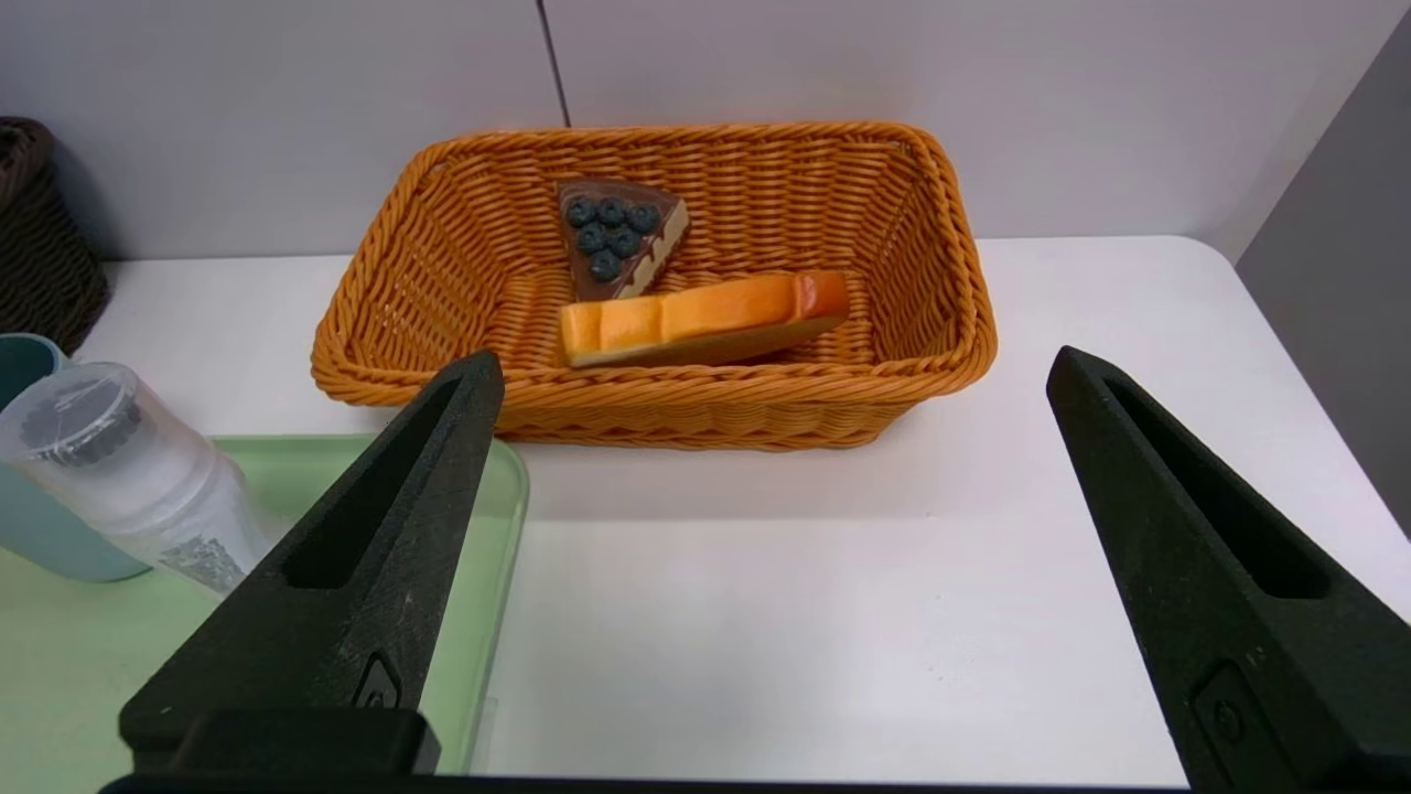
End to end, the orange basket spans about 12 inches.
From the viewpoint of this photo, the tray seen at (90, 635) is 13 inches away.
The cake slice seen at (624, 218) appears at a camera distance of 15 inches.
